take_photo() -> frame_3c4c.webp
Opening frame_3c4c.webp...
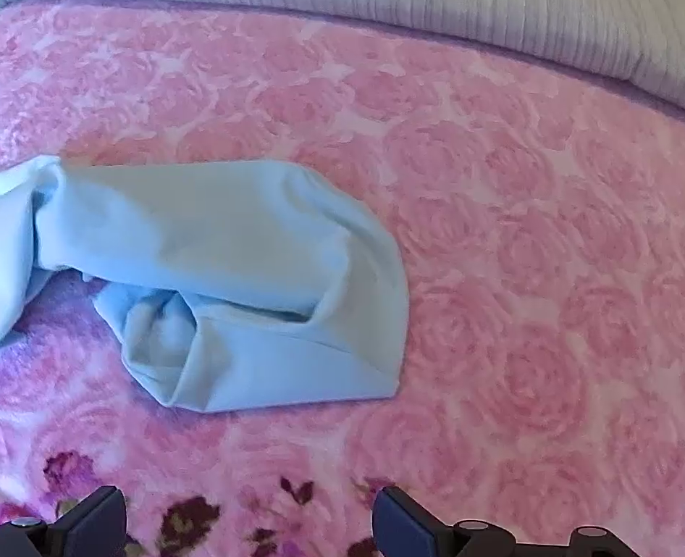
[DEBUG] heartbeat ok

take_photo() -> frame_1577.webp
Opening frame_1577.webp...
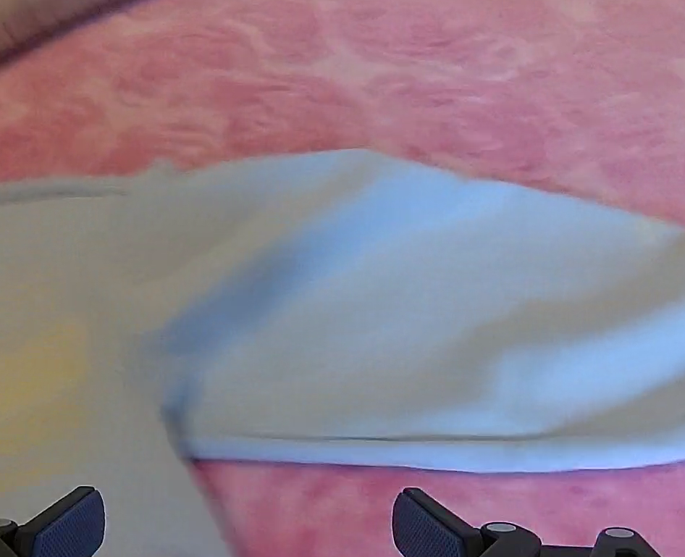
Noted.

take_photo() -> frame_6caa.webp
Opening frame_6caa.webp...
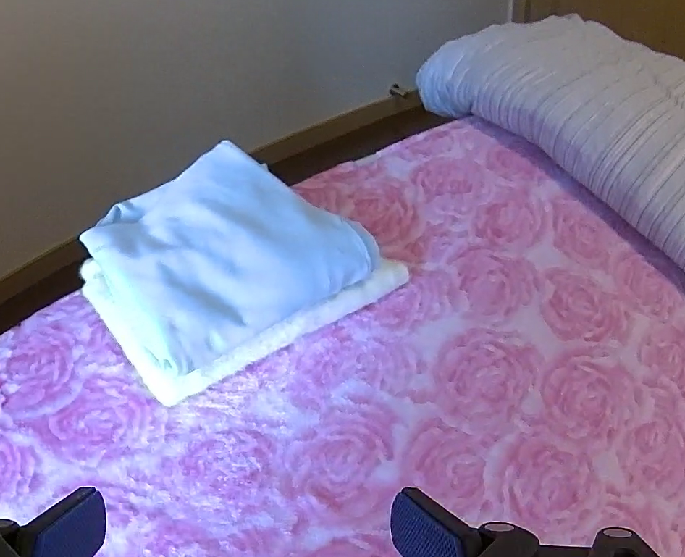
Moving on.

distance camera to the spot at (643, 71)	89.6 cm
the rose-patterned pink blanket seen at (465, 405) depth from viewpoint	57.8 cm
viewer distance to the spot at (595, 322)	67.2 cm
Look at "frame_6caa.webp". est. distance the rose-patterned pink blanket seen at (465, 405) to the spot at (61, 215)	131.3 cm
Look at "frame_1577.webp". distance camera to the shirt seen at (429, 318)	26.4 cm
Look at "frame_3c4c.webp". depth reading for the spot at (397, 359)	48.0 cm
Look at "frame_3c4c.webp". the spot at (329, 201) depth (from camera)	58.1 cm
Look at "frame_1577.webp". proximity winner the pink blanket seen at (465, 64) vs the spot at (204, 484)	the spot at (204, 484)
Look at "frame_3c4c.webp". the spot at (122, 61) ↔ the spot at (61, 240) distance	54.9 cm
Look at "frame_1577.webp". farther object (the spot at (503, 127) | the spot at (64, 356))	the spot at (503, 127)
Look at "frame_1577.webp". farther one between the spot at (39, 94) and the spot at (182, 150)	the spot at (39, 94)
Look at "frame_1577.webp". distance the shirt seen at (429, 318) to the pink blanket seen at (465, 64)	22.1 cm
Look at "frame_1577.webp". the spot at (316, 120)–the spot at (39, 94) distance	26.7 cm
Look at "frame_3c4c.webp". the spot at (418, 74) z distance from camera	79.3 cm
